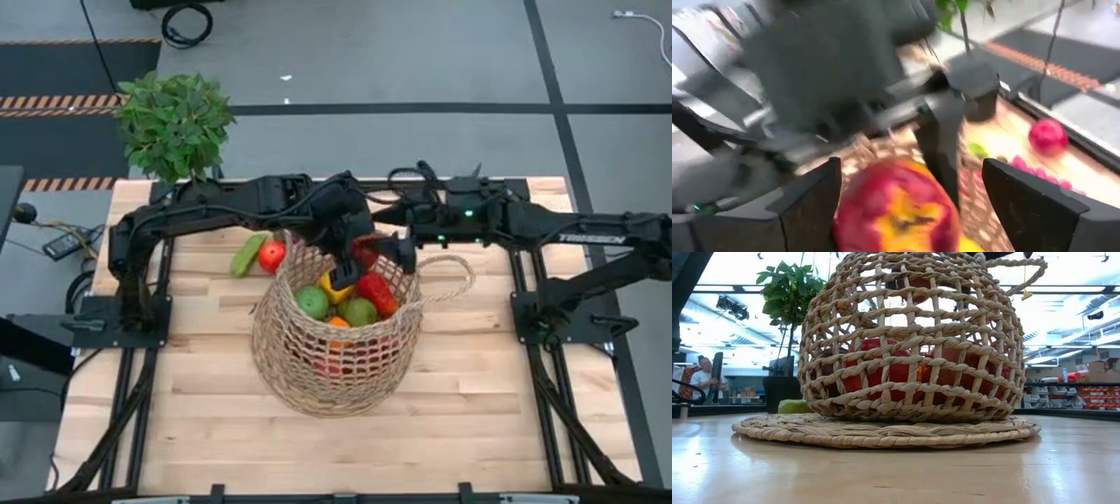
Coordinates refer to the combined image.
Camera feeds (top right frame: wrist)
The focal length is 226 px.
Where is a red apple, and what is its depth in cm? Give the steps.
Location: (1048, 136)
Endpoints: (1036, 121), (1059, 153)
Span in pixels = √((1059 - 1036)² + (153 - 121)²) = 39 px
Physical span ≈ 7.0 cm
Depth = focal length × physical span / span in pixels = 226 × 7.0 / 39 = 40.6 cm
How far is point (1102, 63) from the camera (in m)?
1.80
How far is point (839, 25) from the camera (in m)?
0.09
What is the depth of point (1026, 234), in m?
0.08
